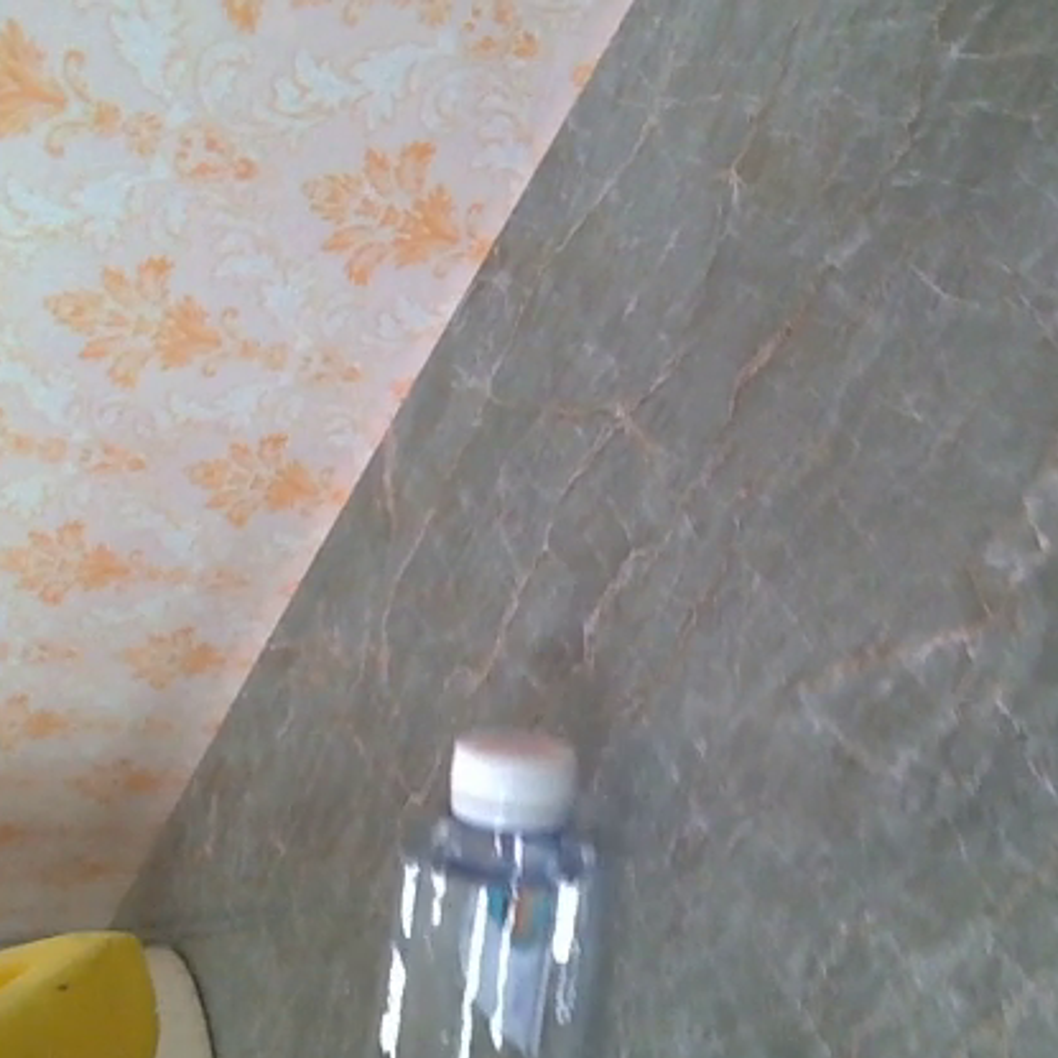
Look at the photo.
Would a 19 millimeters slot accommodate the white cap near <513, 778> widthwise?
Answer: no
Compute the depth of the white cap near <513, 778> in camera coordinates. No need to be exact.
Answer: about 249 millimeters
